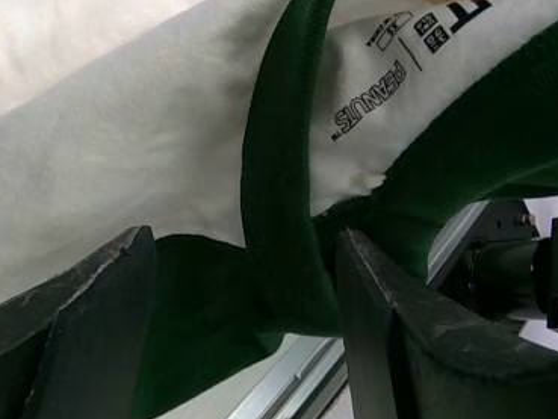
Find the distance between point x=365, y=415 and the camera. 10.3 cm
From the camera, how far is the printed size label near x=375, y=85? 14.7 cm
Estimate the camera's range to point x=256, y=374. 35.3 cm
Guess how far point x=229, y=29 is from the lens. 16.0 cm
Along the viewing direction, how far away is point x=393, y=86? 14.4 cm
